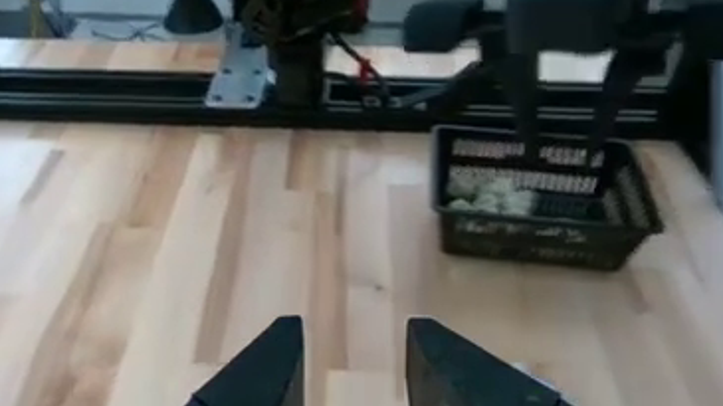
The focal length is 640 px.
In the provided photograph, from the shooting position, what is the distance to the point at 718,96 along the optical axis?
1.881 ft

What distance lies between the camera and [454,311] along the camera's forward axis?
0.446 meters

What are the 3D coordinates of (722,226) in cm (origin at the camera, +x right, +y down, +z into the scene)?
(28.4, 2.0, 53.6)

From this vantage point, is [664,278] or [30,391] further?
[664,278]

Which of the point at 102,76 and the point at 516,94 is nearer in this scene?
the point at 516,94

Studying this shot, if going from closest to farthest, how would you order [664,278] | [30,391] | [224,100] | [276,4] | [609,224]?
[30,391], [609,224], [664,278], [276,4], [224,100]

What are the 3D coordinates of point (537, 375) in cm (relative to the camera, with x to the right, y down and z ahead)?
(10.9, 10.8, 40.8)

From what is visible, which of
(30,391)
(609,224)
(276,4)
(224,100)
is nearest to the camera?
(30,391)

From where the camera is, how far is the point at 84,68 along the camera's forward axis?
2.193 ft

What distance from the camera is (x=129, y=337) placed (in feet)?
1.335

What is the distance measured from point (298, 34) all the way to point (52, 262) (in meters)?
0.277

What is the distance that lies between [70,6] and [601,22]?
3.040m

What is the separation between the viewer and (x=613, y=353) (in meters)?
0.425

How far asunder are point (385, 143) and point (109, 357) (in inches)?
12.48

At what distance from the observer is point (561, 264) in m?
0.483

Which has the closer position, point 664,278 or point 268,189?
point 664,278

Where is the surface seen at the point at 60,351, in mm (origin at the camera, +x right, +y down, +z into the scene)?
(-195, 96, 394)

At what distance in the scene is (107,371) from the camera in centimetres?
38.6

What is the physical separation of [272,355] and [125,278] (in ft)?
1.300

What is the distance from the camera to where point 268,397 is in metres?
0.073

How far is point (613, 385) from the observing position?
405mm

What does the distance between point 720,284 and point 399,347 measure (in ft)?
0.798

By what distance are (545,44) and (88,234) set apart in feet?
1.161
